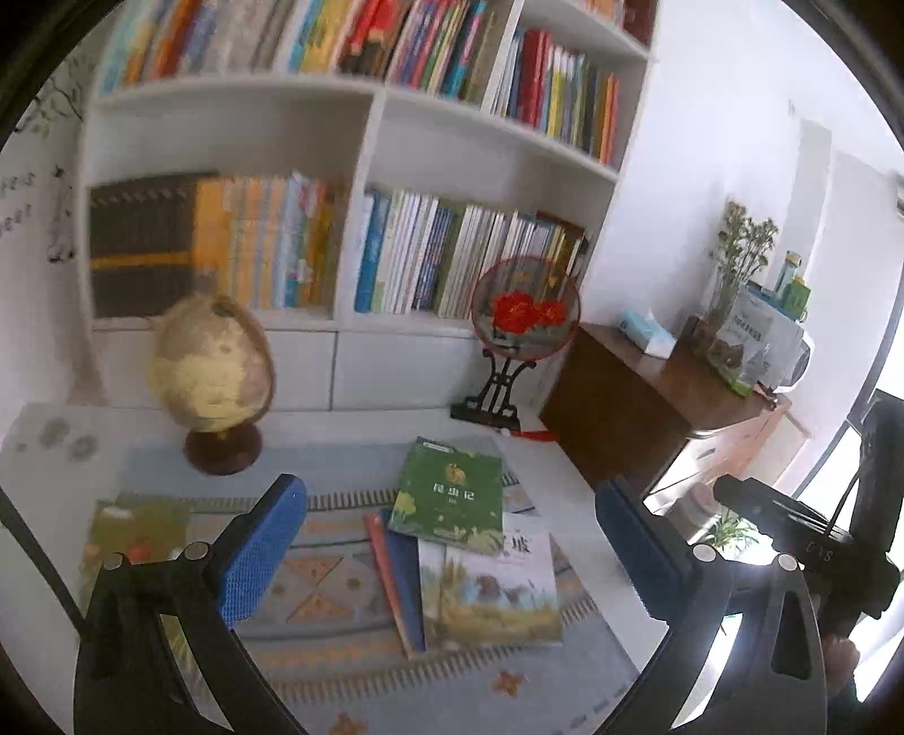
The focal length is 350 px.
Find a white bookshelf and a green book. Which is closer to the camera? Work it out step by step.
White bookshelf: at (350, 226), depth: about 47.6 cm
Green book: at (452, 489), depth: about 53.2 cm
Comparison: 47.6 < 53.2
Answer: white bookshelf
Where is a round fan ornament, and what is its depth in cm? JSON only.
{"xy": [525, 307], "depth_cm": 61.7}
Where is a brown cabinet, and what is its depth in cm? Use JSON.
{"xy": [633, 406], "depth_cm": 59.7}
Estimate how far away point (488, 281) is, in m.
0.598
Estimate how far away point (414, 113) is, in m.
0.469
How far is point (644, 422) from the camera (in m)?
0.571
